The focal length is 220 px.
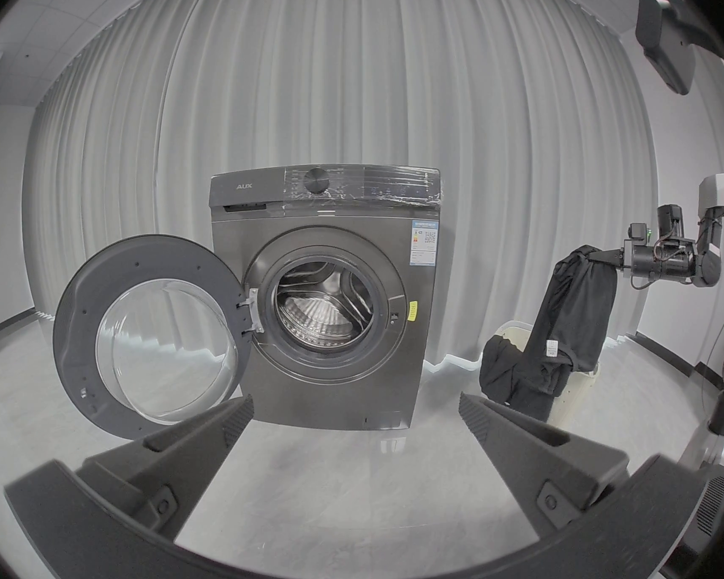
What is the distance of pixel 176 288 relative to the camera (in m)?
0.350

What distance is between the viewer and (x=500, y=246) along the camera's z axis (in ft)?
3.002

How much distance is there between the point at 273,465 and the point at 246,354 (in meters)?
0.386

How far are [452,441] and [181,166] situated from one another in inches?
67.76

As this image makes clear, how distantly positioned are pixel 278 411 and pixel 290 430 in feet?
0.318

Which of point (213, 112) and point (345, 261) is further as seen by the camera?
point (213, 112)

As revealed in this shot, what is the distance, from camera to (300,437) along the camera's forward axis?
2.202ft

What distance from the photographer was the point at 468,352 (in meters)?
1.114

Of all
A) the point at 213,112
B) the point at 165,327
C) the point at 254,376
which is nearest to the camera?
the point at 254,376

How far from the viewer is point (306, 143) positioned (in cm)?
85.1

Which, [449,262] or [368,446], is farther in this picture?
[449,262]

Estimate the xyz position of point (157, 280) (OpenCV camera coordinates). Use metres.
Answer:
(-0.387, -0.016, 0.319)

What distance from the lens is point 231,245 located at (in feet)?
1.696

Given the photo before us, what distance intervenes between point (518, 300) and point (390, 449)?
929 mm

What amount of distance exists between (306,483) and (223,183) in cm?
87.6

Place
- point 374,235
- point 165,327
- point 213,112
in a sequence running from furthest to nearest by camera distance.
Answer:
point 165,327, point 213,112, point 374,235

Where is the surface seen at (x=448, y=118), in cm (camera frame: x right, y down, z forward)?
(39.0, -74.9, 78.1)

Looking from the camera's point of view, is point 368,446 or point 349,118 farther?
point 349,118

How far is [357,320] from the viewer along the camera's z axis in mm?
670

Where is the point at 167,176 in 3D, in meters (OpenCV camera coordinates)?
(-0.983, -0.579, 0.792)

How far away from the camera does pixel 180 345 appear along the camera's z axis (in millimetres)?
1041

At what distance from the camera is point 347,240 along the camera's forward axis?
52.6cm

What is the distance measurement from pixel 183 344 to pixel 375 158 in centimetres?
144.4
